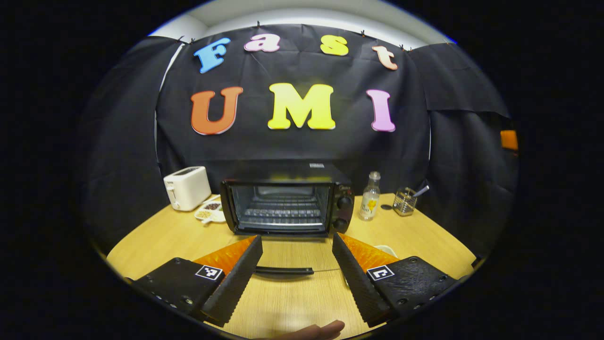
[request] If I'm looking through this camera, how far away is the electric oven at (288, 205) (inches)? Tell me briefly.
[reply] Roughly 19.9 inches.
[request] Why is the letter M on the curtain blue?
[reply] The letter M is actually yellow, not blue.
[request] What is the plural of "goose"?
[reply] Geese
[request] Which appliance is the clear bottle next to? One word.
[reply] Oven
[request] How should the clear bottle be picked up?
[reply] Gently, keeping it upright
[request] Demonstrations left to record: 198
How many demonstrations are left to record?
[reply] There are 198 demonstrations left to record.
